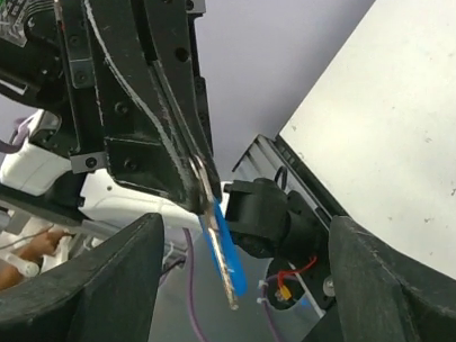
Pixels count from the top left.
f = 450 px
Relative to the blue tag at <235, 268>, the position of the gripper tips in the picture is higher.
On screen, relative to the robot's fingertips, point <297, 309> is lower.
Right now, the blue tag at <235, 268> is 4 centimeters from the gripper tips.
